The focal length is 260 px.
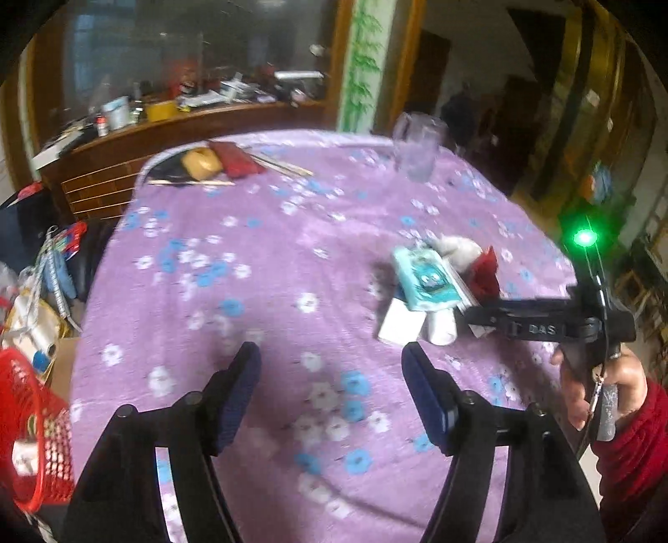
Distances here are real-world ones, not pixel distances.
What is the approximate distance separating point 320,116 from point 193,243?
26.84 inches

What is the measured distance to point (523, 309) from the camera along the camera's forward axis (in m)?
0.164

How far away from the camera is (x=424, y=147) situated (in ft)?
1.607

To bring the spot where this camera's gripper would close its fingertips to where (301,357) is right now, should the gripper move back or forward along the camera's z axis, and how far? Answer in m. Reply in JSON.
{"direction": "forward", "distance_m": 0.097}

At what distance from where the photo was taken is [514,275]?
0.351 metres

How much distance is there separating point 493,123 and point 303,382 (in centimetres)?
356.8

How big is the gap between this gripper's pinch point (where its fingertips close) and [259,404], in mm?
110

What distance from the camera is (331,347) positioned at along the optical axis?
238 mm

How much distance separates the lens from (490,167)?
7.808ft

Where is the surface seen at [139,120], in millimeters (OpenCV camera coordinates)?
(-665, -546, 566)

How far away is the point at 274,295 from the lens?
272 millimetres

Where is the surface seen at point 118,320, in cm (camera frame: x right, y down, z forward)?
(-24.0, 4.6, 21.2)

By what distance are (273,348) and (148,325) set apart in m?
0.141

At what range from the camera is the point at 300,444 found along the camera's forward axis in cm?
17.3

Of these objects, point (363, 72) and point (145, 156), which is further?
point (363, 72)

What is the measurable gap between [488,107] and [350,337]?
345.4 centimetres

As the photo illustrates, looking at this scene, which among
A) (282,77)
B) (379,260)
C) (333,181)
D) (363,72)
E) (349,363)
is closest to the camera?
(349,363)

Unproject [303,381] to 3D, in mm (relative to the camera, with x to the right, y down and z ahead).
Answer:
(-25, 90, 212)

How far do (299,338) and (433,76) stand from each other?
493.8 cm

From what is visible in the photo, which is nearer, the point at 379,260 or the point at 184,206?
the point at 379,260

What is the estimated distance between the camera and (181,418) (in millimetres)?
62

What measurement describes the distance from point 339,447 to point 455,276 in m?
0.225

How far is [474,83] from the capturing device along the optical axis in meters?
2.042

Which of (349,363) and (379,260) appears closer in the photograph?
(349,363)

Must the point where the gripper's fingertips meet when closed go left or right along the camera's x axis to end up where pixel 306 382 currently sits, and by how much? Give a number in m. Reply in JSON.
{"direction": "left", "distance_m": 0.022}

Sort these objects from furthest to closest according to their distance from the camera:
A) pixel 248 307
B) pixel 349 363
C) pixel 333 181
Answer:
1. pixel 333 181
2. pixel 248 307
3. pixel 349 363

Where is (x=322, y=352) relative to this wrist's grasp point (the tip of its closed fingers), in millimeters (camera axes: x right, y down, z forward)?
(-9, 34, 103)
